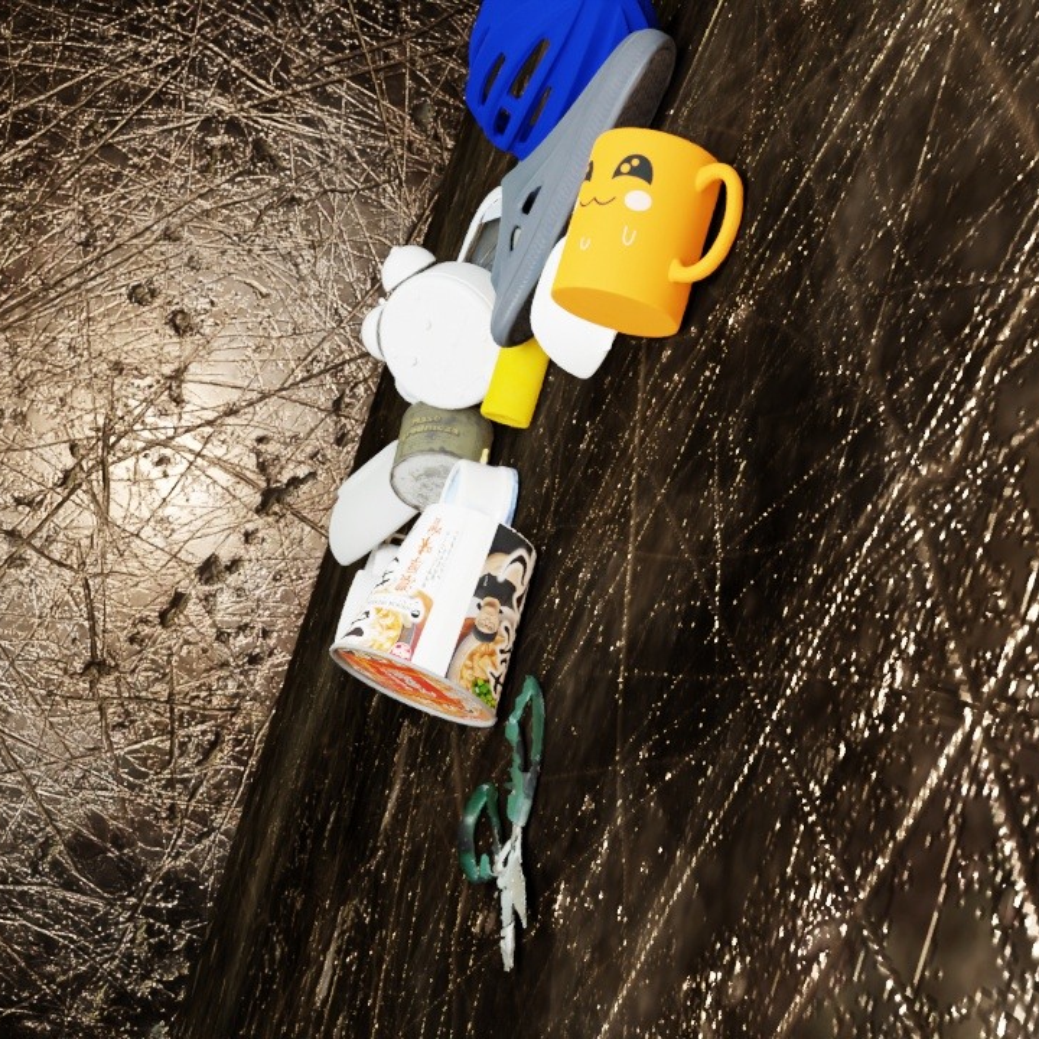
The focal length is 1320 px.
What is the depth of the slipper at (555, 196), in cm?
101.7
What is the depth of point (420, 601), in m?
0.86
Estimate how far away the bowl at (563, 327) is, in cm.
95.8
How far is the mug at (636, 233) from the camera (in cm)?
75.5
